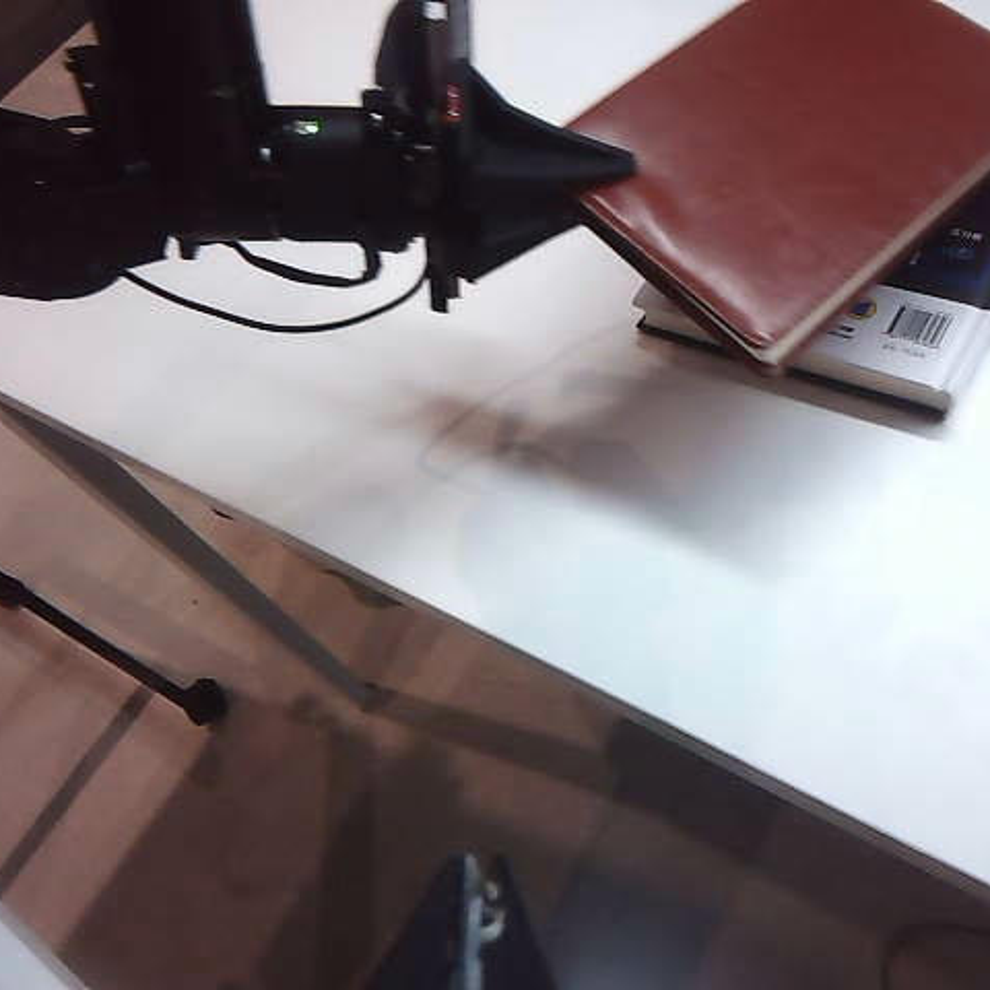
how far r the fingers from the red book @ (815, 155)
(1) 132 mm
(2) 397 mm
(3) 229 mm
(2)
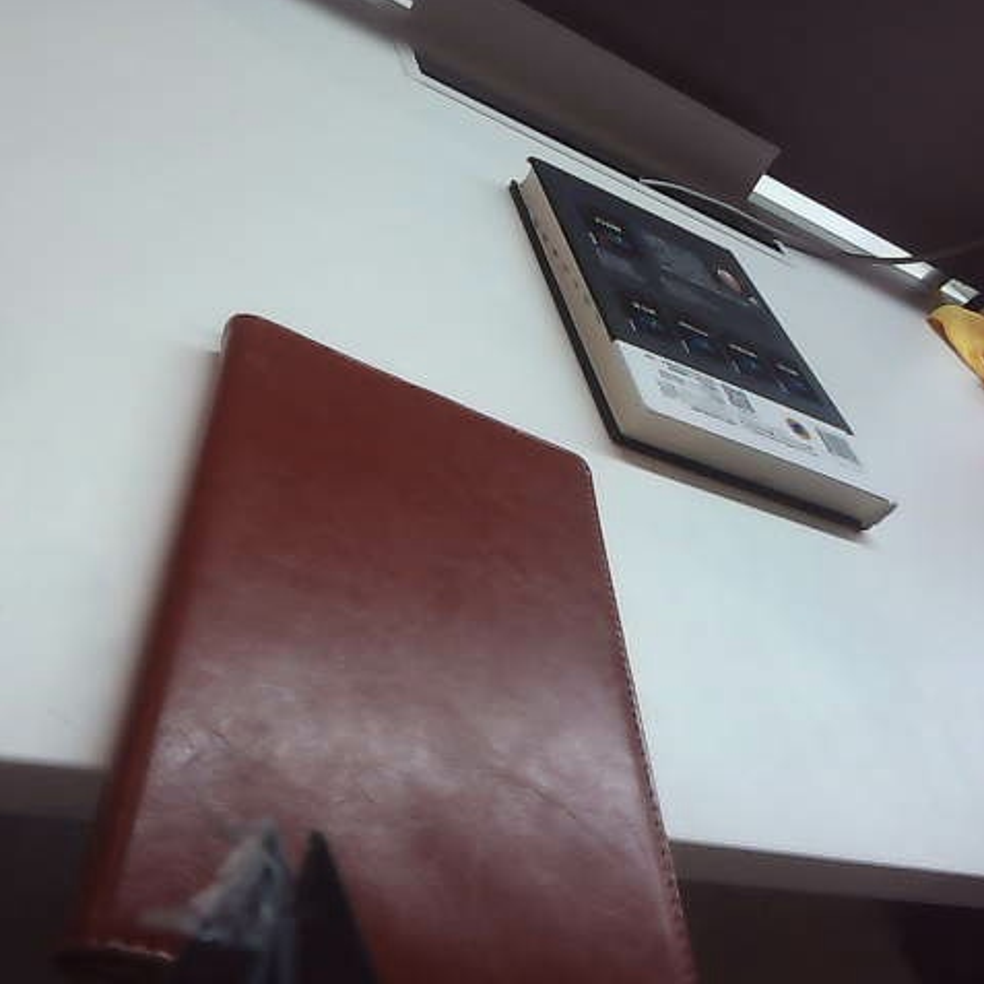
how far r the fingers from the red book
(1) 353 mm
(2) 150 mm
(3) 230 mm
(2)
